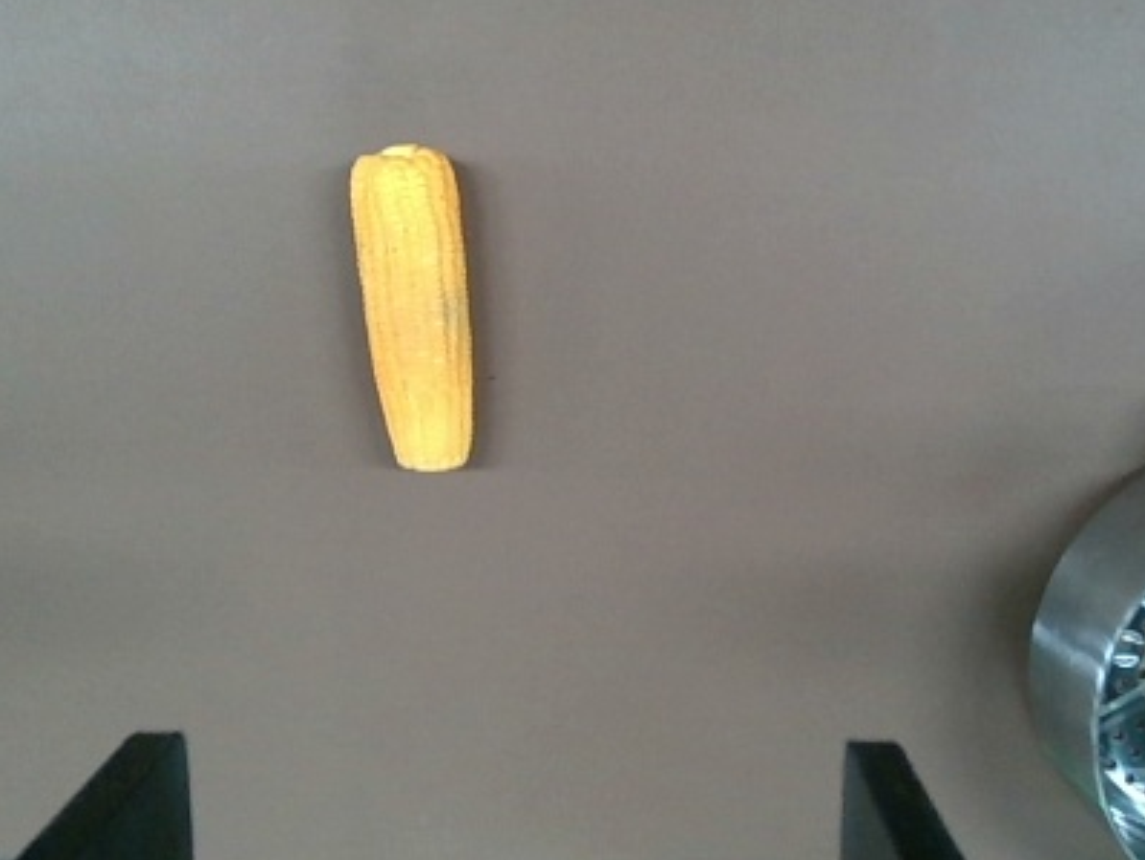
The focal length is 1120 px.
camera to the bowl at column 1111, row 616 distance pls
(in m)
~0.519 metres

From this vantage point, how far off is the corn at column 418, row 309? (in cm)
~51.5 centimetres

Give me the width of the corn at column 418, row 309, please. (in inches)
~2.0 inches

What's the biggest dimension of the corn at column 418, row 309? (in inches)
~6.1 inches

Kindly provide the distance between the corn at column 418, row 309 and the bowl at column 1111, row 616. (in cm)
~35.4 centimetres

